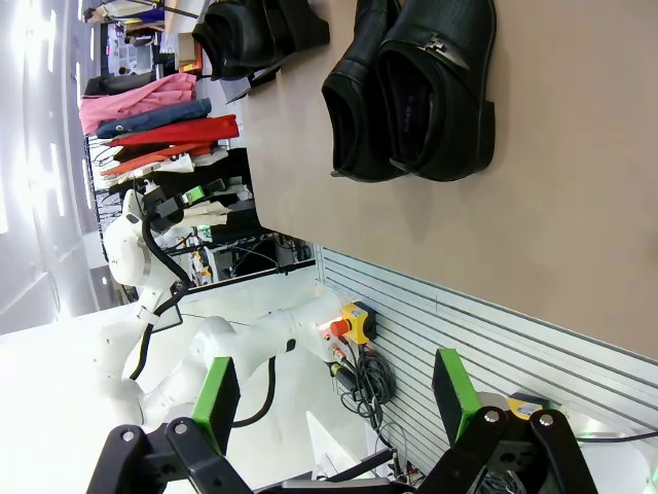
How much distance separates the camera from point x=51, y=195, in cm? Reply in plain English.
Roughly 379.8 cm from the viewpoint.
Camera-to-point x=604, y=353 range, in cm? Reply in plain English.
Depth: 37.7 cm.
How far back from point x=276, y=113 is point x=159, y=97 along the optical axis, in cm? Reply in plain English.
About 100.9 cm further away.
How far from the camera would you say point x=609, y=278 is, in cm? Reply in plain English.
The depth is 25.1 cm.
